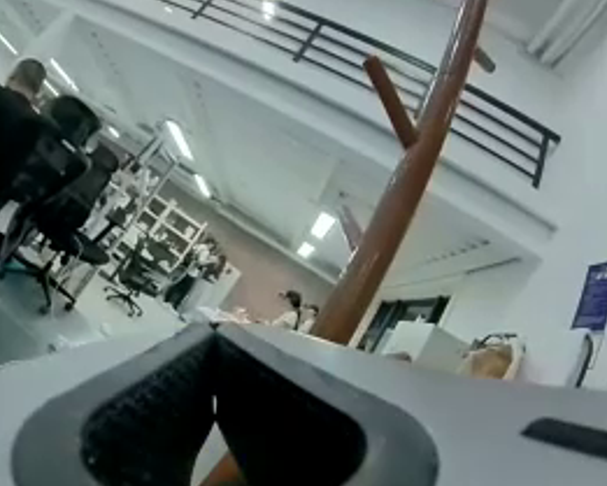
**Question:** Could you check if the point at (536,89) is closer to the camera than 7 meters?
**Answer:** yes

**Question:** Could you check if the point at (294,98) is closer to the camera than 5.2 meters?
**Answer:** yes

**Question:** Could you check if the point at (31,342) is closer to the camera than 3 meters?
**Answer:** yes

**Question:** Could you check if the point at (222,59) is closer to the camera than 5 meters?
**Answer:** yes

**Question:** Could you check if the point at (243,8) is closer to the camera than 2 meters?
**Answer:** no

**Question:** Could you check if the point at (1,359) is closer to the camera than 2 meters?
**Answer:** yes

